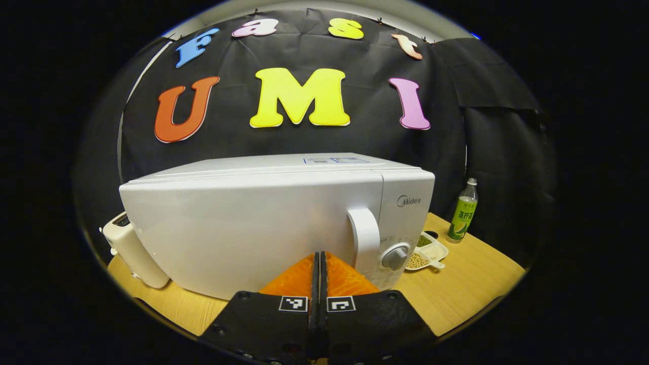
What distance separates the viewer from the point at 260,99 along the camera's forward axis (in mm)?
440

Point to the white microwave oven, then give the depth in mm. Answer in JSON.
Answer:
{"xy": [264, 222], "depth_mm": 121}

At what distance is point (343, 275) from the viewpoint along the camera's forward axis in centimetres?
9.9

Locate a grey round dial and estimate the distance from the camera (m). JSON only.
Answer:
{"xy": [395, 257], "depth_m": 0.155}

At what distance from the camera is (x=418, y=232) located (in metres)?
0.16

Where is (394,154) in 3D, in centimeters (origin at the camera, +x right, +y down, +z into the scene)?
(26.5, -12.9, 55.6)

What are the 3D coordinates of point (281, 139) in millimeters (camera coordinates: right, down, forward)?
(-135, -162, 483)

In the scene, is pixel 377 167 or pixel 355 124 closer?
pixel 377 167

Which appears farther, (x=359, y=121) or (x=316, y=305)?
(x=359, y=121)

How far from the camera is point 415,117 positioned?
54.2cm

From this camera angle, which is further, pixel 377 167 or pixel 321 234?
pixel 377 167

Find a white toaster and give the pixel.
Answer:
[132, 253]

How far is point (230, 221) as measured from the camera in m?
0.12

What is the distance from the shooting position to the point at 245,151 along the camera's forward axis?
460 millimetres

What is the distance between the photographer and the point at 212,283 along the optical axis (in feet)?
0.42

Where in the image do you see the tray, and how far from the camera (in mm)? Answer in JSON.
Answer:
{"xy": [429, 251], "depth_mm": 294}

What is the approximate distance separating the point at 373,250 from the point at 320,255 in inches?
1.90

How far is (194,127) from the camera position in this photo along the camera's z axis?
15.01 inches

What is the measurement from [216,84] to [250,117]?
226 millimetres

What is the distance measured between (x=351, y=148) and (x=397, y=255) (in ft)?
1.44

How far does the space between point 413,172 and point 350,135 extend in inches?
16.37

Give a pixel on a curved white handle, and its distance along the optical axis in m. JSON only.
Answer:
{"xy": [365, 239], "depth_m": 0.115}

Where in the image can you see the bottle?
(464, 211)
